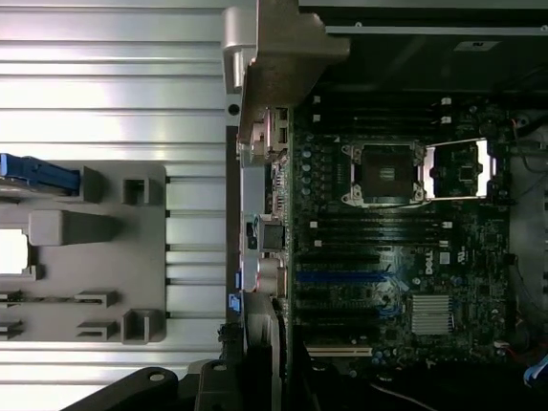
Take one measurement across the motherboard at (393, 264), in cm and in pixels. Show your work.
Actual size ≈ 30.6 cm
Edges: (390, 97), (395, 366)
Apparent size = √((395 - 390)² + (366 - 97)²) = 269 px
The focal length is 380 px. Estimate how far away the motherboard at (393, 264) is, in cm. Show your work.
Distance = focal length × actual size / apparent size = 380 × 30.6 / 269 = 43.2 cm
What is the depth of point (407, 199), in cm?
42.3
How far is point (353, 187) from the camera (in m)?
0.42
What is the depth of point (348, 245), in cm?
42.4
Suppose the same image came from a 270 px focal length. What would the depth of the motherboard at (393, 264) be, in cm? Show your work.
Distance = focal length × actual size / apparent size = 270 × 30.6 / 269 = 30.7 cm
